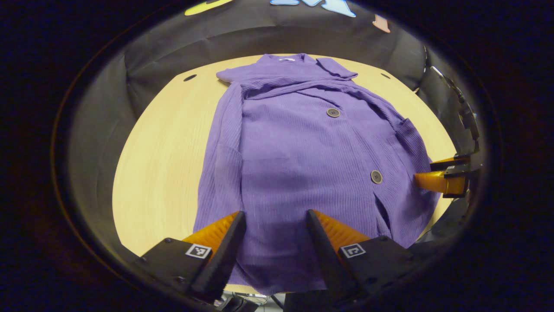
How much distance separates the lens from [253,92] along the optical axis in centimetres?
23.6

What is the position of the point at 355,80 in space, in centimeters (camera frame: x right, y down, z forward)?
(25.2, -28.6, 31.9)

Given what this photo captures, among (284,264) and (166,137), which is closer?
(284,264)

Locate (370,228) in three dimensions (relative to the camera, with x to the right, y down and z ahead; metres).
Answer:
(0.115, 0.095, 0.121)

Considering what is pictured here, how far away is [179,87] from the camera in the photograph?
0.35 m

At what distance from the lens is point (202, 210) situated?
14.4 centimetres

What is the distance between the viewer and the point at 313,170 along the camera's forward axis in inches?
6.66

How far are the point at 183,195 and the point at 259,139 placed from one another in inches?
5.89

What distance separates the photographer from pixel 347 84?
24.7 centimetres

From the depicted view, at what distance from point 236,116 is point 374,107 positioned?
280 millimetres

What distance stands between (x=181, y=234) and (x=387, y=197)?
301mm

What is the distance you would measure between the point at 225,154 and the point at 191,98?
28.2 centimetres

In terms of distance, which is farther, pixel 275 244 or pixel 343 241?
pixel 275 244

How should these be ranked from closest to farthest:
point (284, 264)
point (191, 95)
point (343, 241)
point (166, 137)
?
point (343, 241), point (284, 264), point (166, 137), point (191, 95)

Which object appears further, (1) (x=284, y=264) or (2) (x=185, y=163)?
(2) (x=185, y=163)

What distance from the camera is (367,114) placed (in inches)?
8.60

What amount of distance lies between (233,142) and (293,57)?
1.507 feet

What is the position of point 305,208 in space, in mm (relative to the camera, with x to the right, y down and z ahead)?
(34, 65, 150)

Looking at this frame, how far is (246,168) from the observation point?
0.17 metres

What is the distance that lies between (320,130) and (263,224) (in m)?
0.17

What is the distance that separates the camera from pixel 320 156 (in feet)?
0.59

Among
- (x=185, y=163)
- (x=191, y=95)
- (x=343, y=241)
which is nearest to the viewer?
(x=343, y=241)

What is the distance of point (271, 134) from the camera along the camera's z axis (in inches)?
7.94
